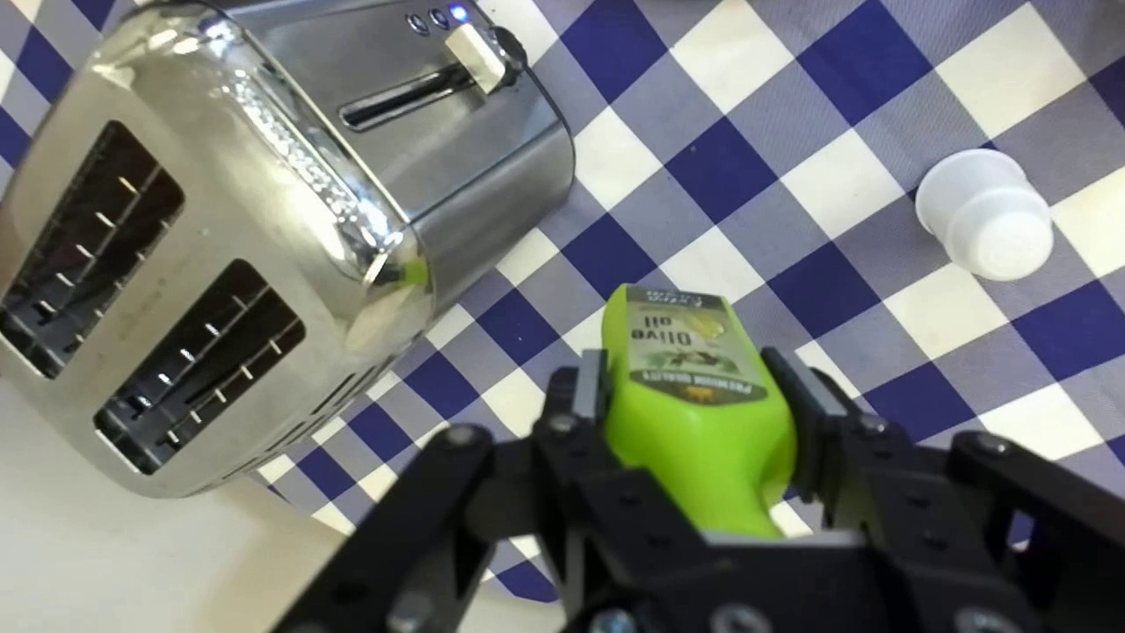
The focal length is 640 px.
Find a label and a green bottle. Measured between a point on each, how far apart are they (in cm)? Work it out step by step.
Label: pixel (689, 354), depth ≈ 16.2 cm
Green bottle: pixel (700, 418), depth ≈ 13.7 cm
Difference across the image ≈ 1.2 cm
Depth difference = 16.2 − 13.7 = 2.5 cm
Total distance = √(difference across the image² + depth difference²) = √(1.2² + 2.5²) = 2.8 cm
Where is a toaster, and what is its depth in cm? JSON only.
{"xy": [299, 159], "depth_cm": 20.9}
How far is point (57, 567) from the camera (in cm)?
50.8
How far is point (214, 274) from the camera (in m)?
0.23
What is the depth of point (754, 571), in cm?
8.8
